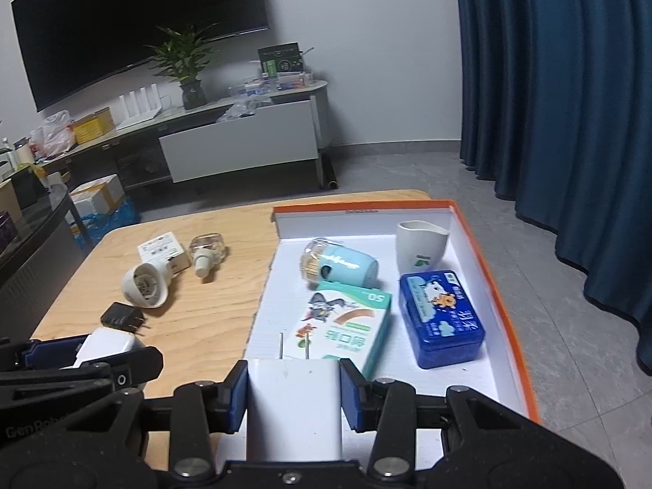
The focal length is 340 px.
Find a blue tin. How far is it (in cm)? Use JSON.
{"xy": [441, 325], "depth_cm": 25.5}
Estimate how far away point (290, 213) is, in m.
0.425
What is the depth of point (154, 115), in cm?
137.5
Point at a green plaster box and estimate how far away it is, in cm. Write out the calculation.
Location: (347, 327)
Endpoints: (301, 316), (382, 334)
Size in pixels = sqrt((382 - 301)^2 + (334 - 316)^2) = 83 px
Real size ≈ 7.0 cm
Distance = focal length * real size / size in pixels = 340 * 7.0 / 83 = 28.7 cm
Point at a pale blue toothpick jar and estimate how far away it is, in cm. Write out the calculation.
Location: (338, 265)
Endpoints: (301, 259), (377, 265)
Size in pixels = sqrt((377 - 301)^2 + (265 - 259)^2) = 76 px
Real size ≈ 7.7 cm
Distance = focal length * real size / size in pixels = 340 * 7.7 / 76 = 34.4 cm
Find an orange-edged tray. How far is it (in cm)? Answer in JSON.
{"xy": [514, 354], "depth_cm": 21.1}
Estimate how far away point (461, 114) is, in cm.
144.9
